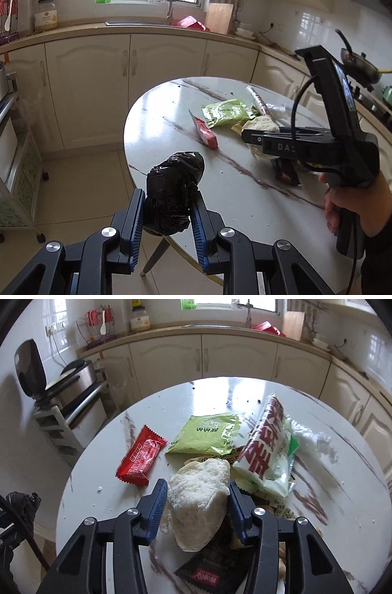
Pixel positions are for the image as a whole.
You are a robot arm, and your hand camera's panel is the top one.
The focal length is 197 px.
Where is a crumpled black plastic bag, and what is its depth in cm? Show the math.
Location: (174, 188)
Edge pixels: (146, 185), (195, 198)
Apparent span = √((195 - 146)² + (198 - 185)²) = 51 px
Real span ≈ 3.0 cm
Depth = focal length × real span / apparent span = 197 × 3.0 / 51 = 11.6 cm
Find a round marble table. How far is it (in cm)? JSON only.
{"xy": [165, 124], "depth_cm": 32.4}
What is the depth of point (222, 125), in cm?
34.3
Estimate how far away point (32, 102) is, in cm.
81.3
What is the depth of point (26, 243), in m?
0.72
